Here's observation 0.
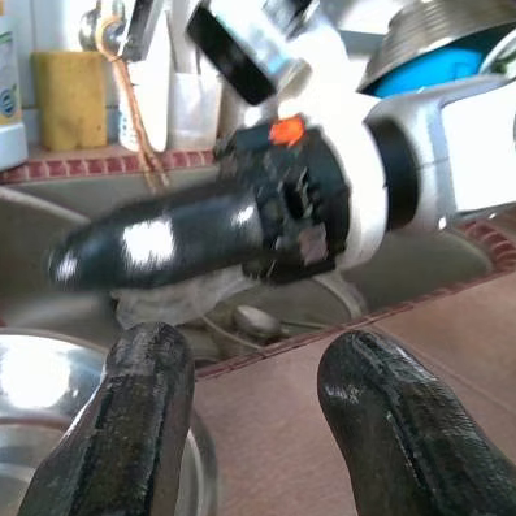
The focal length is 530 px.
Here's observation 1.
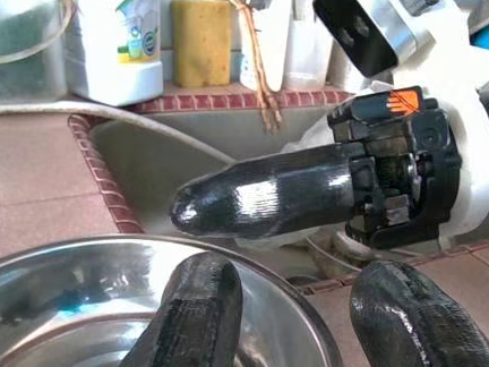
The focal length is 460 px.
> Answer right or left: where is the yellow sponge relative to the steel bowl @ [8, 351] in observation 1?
right
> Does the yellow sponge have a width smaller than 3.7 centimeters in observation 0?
no
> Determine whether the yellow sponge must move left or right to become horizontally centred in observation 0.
right
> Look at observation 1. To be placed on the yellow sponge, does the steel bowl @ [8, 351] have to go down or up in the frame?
up
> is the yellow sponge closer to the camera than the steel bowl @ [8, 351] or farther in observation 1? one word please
farther
